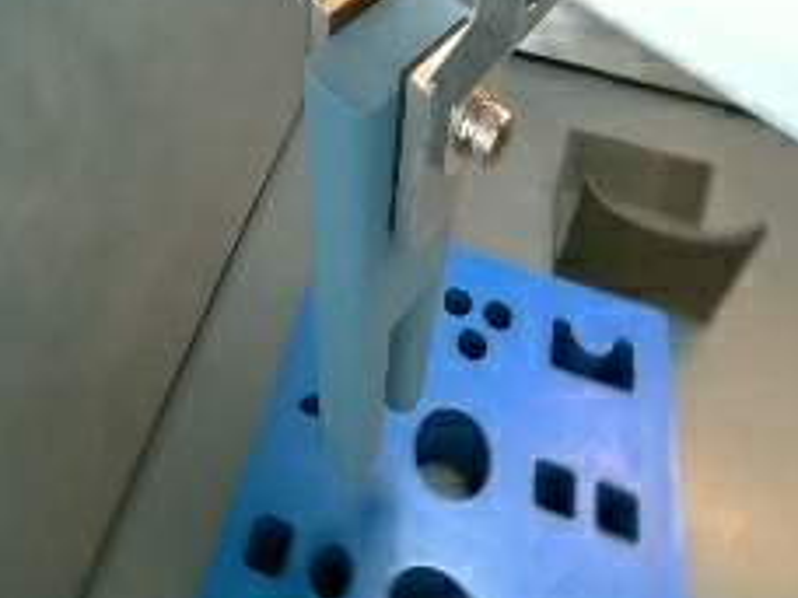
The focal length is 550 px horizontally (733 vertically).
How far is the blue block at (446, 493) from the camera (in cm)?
29.5
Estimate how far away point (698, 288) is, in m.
0.40
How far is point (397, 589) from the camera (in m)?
0.28
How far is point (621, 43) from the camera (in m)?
0.56
